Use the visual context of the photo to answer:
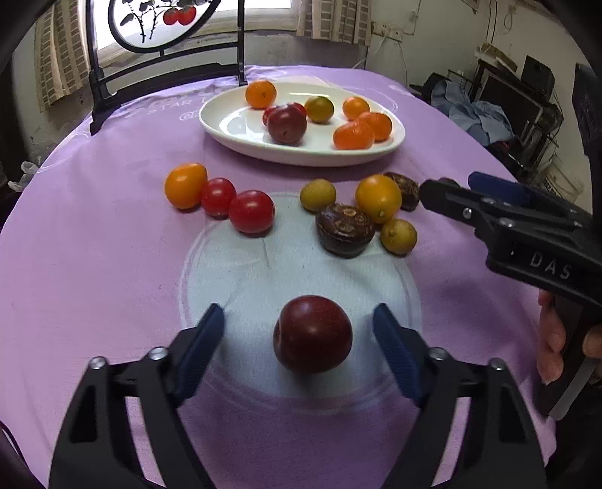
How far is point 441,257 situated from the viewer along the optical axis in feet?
0.531

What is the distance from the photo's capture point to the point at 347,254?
0.156m

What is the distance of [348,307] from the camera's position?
13.5 centimetres

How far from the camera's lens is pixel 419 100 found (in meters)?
0.410

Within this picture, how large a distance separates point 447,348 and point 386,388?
5.2cm

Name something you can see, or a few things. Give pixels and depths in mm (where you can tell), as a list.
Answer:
- dark red plum (312, 334): 91 mm
- purple cloth (94, 263)

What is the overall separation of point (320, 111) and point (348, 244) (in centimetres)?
20.3

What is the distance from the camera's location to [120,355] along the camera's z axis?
100 mm

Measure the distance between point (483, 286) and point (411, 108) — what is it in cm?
39.3

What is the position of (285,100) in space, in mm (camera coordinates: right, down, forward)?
(-19, -234, 314)

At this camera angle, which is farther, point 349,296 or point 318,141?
point 318,141

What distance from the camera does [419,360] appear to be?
68 mm

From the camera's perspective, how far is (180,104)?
31.5cm

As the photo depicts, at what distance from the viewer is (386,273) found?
0.497ft

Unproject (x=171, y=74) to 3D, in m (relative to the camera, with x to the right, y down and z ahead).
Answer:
(-0.274, -0.374, 0.338)

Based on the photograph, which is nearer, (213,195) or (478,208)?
(478,208)

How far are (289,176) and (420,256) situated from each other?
132 millimetres

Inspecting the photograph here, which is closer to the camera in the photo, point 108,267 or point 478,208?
point 478,208
